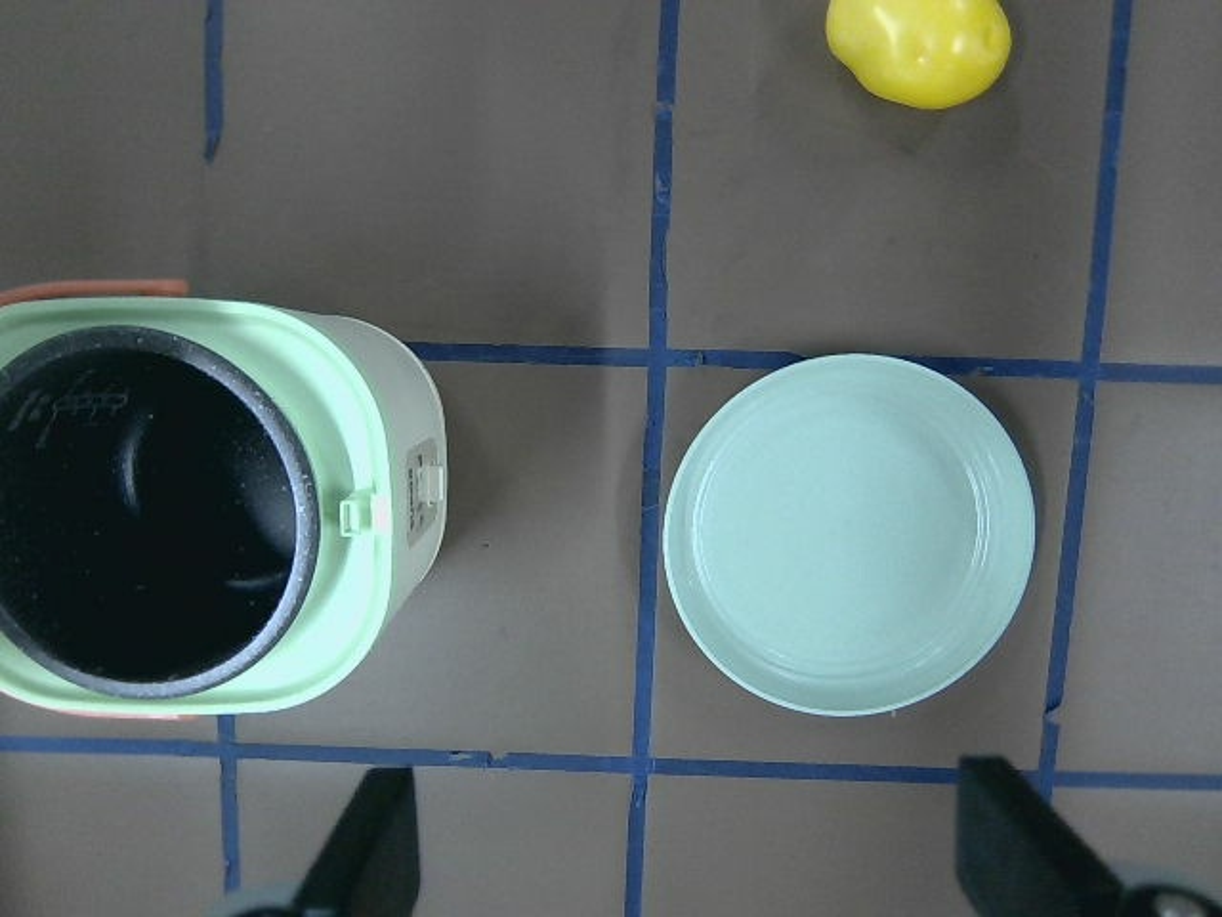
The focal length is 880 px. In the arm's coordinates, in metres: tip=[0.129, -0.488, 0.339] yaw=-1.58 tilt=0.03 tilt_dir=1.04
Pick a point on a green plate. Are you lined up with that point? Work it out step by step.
Green plate: pixel (850, 530)
Going straight down, the gripper lands at: (656, 515)
Gap right in the image ≈ 0.108 m
Gap up in the image ≈ -0.009 m
Image right, in the arm's axes = (cos(yaw), sin(yaw)) = (cos(-1.58), sin(-1.58)) = (-0.009, -1.000)
Image up, in the arm's axes = (-sin(yaw), cos(yaw)) = (1.000, -0.009)
Move = gap right · image right + gap up · image up = 0.108 · (-0.009, -1.000) + (-0.009) · (1.000, -0.009) = (-0.010, -0.108) m
Goal = tip + move = (0.129, -0.488) + (-0.010, -0.108) = (0.119, -0.596) m
Distance to move = √((-0.010)² + (-0.108)²) = 0.108 m
Lined up (within 0.02 m)? 0.108 ≥ 0.02, so no
